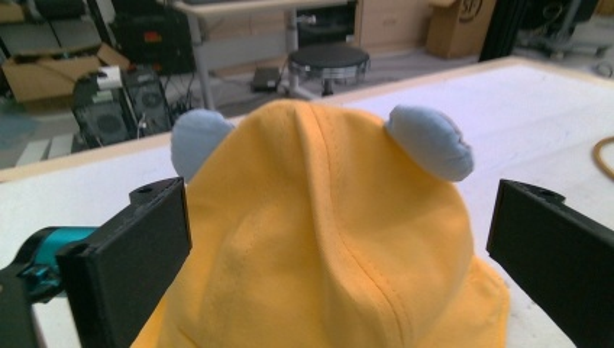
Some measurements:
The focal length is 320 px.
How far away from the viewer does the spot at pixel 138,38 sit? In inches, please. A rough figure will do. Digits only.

91

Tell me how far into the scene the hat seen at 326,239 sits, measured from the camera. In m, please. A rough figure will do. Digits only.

0.13

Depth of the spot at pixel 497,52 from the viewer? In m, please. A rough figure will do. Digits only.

1.28

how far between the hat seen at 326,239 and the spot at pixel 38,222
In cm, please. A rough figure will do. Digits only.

26

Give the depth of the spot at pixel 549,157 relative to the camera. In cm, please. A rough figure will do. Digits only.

33

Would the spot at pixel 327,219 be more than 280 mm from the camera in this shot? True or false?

False

